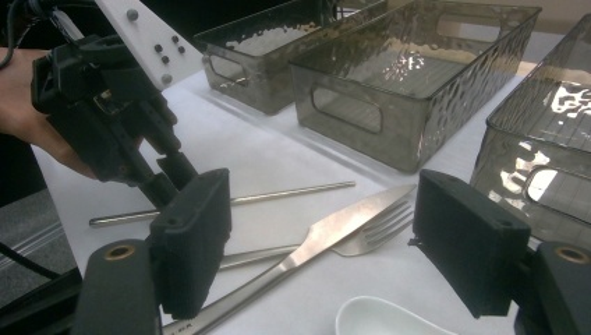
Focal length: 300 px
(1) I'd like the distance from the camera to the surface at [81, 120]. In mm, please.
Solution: 180 mm.
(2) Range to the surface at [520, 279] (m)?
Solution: 0.068 m.
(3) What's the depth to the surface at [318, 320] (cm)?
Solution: About 18.8 cm.
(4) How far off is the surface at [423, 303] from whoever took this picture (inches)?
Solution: It's roughly 7.4 in from the lens.
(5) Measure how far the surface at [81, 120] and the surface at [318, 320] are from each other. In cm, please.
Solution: approx 18.8 cm
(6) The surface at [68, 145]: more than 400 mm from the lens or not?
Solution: No.
